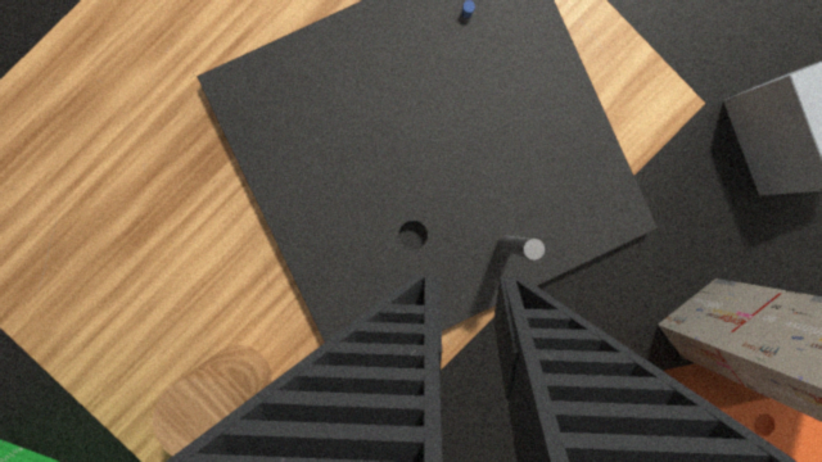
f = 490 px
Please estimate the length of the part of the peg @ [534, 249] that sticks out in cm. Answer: 6 cm
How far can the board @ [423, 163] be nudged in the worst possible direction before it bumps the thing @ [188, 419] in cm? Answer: 4 cm
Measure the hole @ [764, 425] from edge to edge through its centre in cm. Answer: 1 cm
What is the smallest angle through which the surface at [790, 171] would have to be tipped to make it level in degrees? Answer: 90 degrees
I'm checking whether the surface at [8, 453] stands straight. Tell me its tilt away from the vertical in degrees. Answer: 0 degrees
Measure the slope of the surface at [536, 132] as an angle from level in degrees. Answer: 0 degrees
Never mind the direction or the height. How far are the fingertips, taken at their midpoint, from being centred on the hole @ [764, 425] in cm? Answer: 20 cm
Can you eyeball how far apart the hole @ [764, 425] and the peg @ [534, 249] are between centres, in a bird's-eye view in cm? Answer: 15 cm
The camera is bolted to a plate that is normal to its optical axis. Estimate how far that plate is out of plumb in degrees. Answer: 88 degrees
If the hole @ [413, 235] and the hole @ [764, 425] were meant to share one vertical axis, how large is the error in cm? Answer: 20 cm
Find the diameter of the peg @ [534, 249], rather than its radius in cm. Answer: 1 cm
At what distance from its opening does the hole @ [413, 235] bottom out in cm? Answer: 1 cm
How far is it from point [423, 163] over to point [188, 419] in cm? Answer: 18 cm
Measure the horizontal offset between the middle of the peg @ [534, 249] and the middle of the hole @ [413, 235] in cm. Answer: 6 cm
